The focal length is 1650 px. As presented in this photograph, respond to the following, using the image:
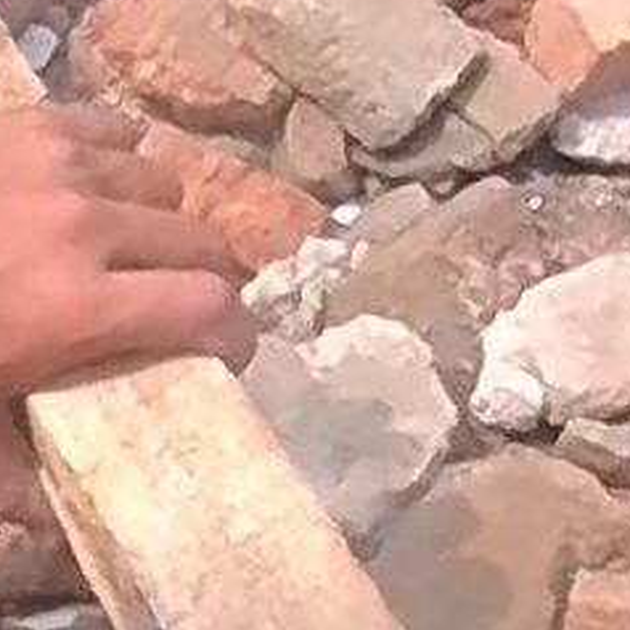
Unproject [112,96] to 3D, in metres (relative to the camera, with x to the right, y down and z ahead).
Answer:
(-0.094, -0.102, 0.758)

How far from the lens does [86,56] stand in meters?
0.765

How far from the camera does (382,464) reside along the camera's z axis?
2.113ft

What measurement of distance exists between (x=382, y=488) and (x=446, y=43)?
214 millimetres

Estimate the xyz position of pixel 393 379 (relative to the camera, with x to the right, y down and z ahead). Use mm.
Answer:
(31, 26, 662)

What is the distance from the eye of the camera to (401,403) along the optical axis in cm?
65.7

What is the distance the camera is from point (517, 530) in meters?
0.640

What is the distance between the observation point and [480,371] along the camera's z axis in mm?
695

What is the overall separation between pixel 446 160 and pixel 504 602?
0.205 m

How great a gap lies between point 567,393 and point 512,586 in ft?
0.305

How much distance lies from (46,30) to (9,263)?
34.4cm

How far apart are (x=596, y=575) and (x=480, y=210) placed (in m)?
0.166

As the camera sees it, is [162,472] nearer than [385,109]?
Yes

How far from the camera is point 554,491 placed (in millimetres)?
650

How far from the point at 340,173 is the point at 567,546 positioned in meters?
0.199

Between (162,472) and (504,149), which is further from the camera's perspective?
(504,149)

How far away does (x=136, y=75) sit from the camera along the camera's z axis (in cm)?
74.0

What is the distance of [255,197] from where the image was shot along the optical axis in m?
0.714

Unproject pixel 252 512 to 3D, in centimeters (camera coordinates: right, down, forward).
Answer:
(-1.7, 5.2, 43.9)

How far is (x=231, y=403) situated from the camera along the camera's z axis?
45.7 cm
